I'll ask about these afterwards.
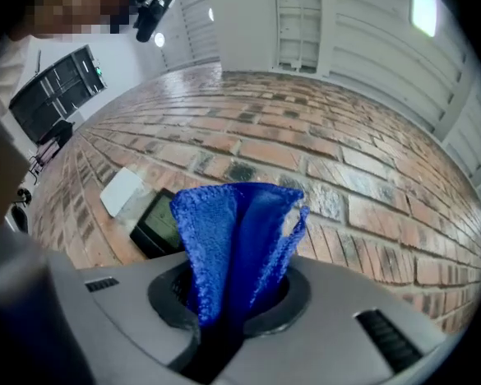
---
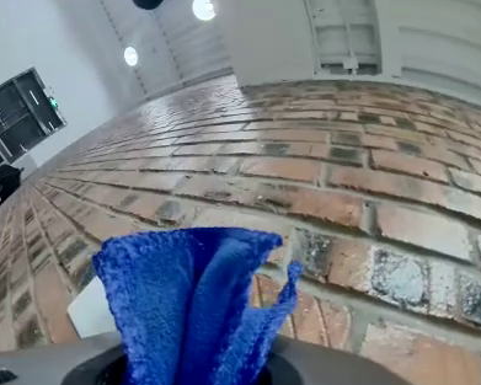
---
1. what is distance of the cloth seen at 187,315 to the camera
About 64 millimetres.
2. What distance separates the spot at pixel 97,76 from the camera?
About 3050 millimetres.
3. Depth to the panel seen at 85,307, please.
About 116 millimetres.
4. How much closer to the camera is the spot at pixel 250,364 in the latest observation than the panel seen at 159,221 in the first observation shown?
91 millimetres.
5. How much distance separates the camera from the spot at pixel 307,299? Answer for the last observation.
About 118 millimetres.
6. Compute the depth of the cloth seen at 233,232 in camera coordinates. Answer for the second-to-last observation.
About 85 millimetres.
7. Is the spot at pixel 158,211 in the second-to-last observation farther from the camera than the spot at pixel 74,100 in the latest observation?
No.
